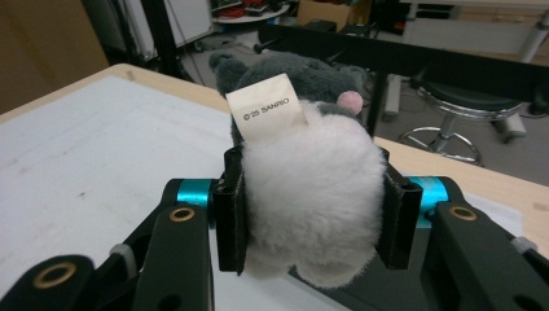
In camera coordinates, the point at (400,248) has a depth of 3.2in.
In camera coordinates, the small plush toy near (311,175) has a depth of 3.2in.
In camera coordinates, the point at (491,13) has a depth of 58.8in.
In camera coordinates, the point at (301,174) has a depth of 3.2in.
In camera coordinates, the point at (240,242) has a depth of 3.2in.
